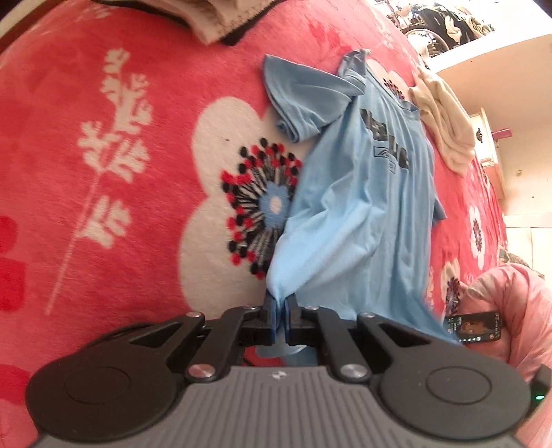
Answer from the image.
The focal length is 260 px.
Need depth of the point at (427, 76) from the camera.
about 0.512 metres
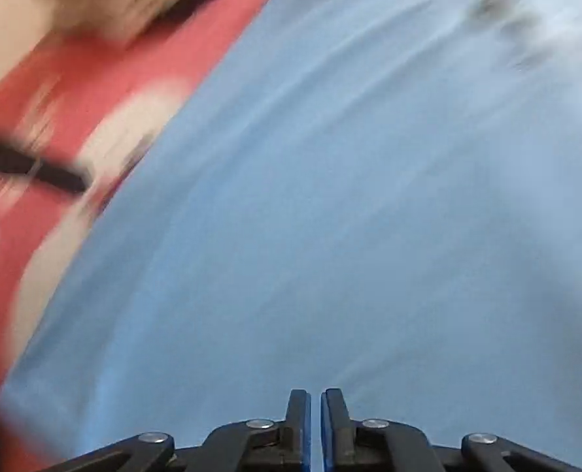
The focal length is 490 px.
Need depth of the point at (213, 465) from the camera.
about 0.078 metres
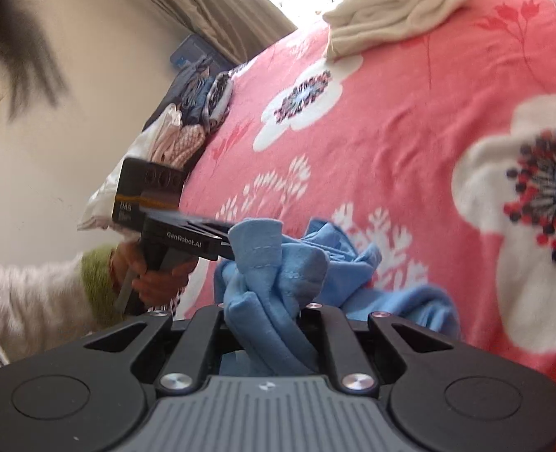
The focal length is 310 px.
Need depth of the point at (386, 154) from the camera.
about 0.303 metres
